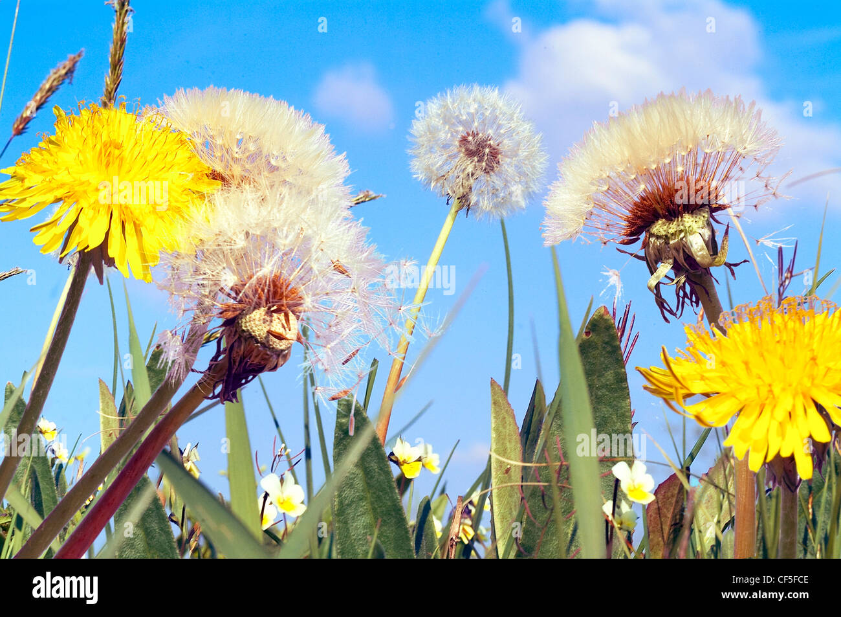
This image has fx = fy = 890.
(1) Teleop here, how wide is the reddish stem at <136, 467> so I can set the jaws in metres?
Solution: 0.004m
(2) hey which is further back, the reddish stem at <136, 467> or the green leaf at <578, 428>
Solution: The reddish stem
